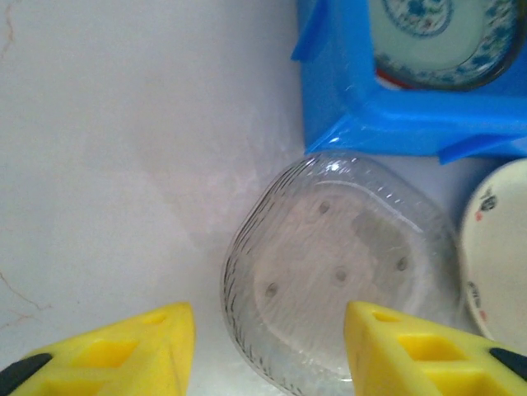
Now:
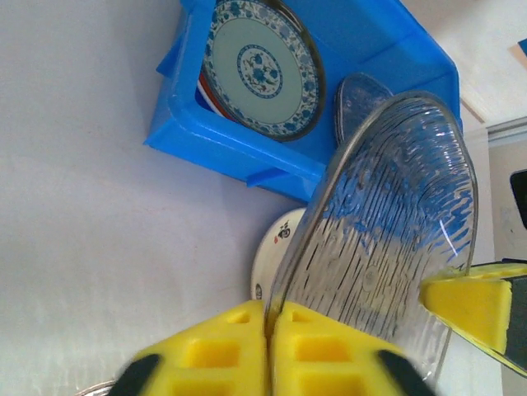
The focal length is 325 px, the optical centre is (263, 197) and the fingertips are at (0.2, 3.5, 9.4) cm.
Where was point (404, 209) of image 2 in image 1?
out of view
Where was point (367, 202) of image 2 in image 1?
out of view
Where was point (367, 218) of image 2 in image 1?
out of view
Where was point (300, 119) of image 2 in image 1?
[494, 43]
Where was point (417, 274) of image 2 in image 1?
out of view
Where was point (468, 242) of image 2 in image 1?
out of view
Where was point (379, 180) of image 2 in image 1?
out of view
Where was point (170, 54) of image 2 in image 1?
[304, 34]
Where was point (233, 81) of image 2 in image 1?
[385, 31]
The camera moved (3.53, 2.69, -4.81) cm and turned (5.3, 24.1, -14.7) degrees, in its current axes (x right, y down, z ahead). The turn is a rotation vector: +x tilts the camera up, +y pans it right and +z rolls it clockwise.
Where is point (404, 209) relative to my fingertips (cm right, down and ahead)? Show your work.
In image 1: out of view, so can't triangulate
Depth ≈ 16.8 cm
Right of the camera = (x − centre x) × depth ÷ focal length = (404 − 263) × 16.8 ÷ 325 = 7.3 cm
Down from the camera = (y − centre y) × depth ÷ focal length = (209 − 197) × 16.8 ÷ 325 = 0.6 cm
From the fingertips = (right, down, depth) − fingertips = (7.3, 0.6, 16.8) − (0.2, 3.5, 9.4) = (7.1, -2.9, 7.4) cm
Between the fingers? no
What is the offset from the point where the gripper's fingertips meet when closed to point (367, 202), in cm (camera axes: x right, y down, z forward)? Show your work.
In image 1: out of view, so can't triangulate
Depth ≈ 15.0 cm
Right of the camera = (x − centre x) × depth ÷ focal length = (367 − 263) × 15.0 ÷ 325 = 4.8 cm
Down from the camera = (y − centre y) × depth ÷ focal length = (202 − 197) × 15.0 ÷ 325 = 0.2 cm
From the fingertips = (right, down, depth) − fingertips = (4.8, 0.2, 15.0) − (0.2, 3.5, 9.4) = (4.6, -3.3, 5.6) cm
Between the fingers? no
